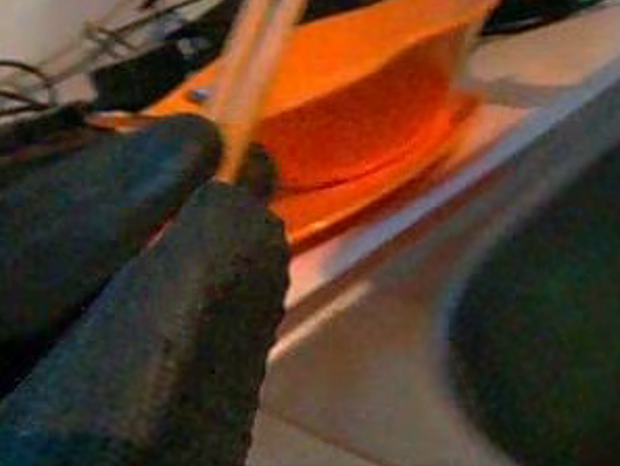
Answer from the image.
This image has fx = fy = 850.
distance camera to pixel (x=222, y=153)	0.182 m
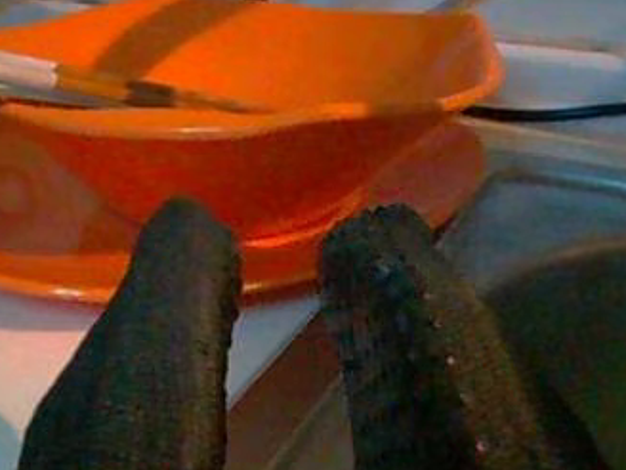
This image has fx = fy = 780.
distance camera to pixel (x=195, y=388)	0.067 m
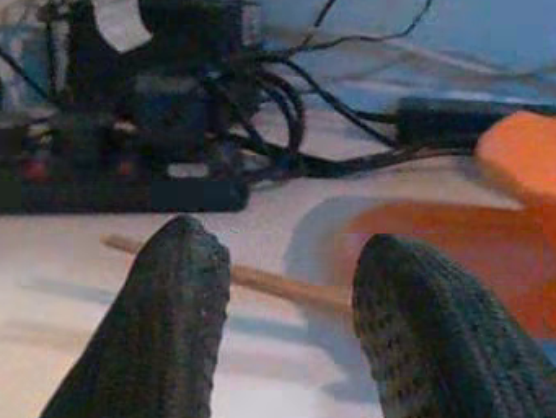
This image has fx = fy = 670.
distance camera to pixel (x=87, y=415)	0.064 m
